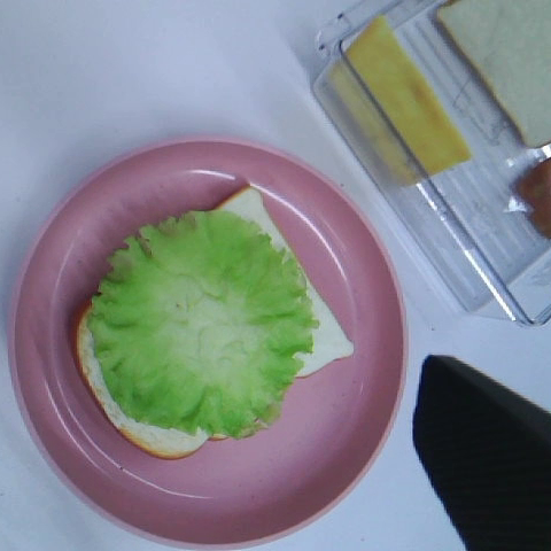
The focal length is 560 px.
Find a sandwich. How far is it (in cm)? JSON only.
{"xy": [207, 318], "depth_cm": 29.5}
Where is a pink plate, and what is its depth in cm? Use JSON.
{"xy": [239, 493], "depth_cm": 30.7}
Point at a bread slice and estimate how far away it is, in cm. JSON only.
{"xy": [331, 344], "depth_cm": 31.0}
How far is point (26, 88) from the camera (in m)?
0.315
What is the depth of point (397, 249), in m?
0.350
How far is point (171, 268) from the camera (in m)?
0.292
